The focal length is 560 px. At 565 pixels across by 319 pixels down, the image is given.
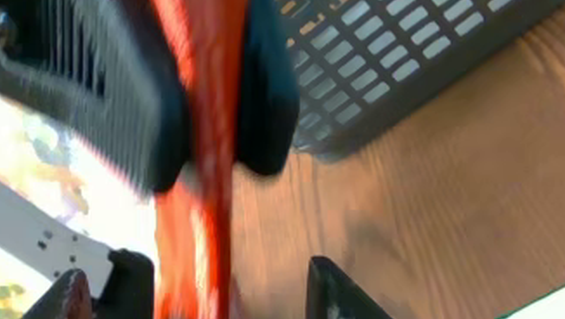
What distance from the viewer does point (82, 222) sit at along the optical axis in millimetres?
1192

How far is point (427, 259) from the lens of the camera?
505mm

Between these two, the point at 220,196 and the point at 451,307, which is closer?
the point at 220,196

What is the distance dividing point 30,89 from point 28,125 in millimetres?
1049

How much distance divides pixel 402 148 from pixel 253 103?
0.542 meters

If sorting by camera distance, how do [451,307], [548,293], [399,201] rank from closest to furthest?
[548,293] → [451,307] → [399,201]

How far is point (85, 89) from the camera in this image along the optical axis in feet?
0.282

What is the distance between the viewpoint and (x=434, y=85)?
1.998 ft

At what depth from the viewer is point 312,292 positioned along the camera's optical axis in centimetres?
8.6

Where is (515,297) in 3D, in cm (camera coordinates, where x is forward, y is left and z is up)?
(43.7, -15.9, -9.4)

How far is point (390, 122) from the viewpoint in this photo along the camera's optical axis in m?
0.629

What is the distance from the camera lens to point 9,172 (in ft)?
3.627

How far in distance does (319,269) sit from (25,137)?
1.104 m

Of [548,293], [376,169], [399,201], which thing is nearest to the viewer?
[548,293]

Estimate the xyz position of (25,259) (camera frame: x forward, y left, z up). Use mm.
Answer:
(432, 206, -81)

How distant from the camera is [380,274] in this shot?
525mm

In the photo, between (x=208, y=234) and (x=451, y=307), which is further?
(x=451, y=307)

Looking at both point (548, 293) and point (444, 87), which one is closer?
point (548, 293)

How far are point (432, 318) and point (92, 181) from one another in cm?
84.0

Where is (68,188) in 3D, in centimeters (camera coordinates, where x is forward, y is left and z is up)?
(114.1, 45.0, -6.2)

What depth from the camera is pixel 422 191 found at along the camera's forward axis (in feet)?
1.815

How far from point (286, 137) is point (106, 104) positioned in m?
0.027
